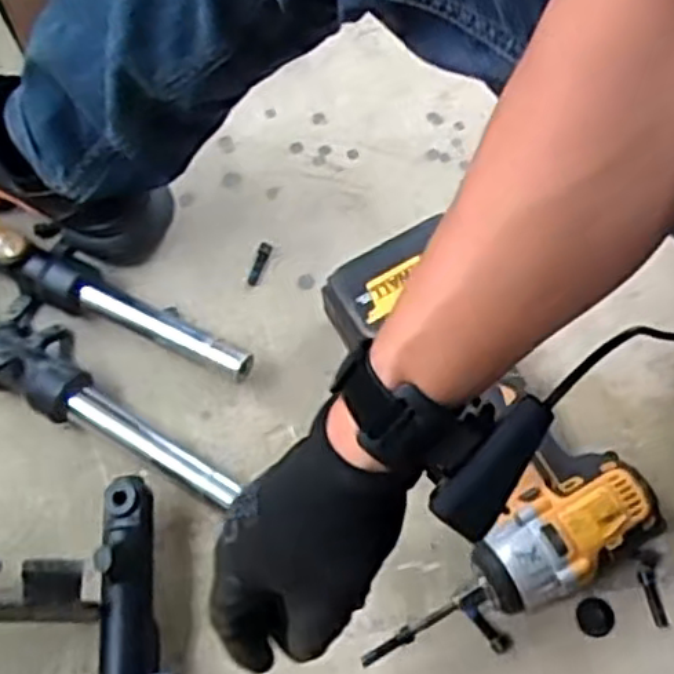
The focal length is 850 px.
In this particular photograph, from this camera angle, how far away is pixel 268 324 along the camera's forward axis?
68.2cm

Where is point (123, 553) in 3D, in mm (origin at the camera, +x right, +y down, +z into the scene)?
(-138, 139, 569)

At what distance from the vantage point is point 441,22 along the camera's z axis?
1.228ft

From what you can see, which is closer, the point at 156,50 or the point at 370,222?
the point at 156,50

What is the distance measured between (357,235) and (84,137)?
236mm

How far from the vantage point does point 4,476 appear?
650mm

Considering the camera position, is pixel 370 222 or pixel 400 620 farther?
pixel 370 222

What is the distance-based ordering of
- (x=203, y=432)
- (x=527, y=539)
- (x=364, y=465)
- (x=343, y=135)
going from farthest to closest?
(x=343, y=135)
(x=203, y=432)
(x=527, y=539)
(x=364, y=465)

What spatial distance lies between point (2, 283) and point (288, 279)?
236 millimetres

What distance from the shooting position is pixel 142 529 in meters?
0.580

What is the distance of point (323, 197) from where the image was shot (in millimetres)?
731

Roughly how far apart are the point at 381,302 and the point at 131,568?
0.791 ft

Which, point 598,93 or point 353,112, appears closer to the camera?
point 598,93

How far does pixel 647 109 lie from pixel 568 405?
1.222ft

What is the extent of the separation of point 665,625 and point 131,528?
0.357 m

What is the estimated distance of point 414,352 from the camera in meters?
0.349

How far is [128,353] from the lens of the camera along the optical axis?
0.683 meters

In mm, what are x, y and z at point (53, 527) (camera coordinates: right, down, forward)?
(-204, 135, 631)

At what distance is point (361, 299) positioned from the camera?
0.601 m

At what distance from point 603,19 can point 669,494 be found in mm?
419

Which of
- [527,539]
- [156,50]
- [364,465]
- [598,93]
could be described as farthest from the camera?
[527,539]

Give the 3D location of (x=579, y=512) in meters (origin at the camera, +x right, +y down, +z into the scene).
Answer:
(0.154, 0.110, 0.547)

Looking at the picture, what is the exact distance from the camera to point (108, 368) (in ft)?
2.240
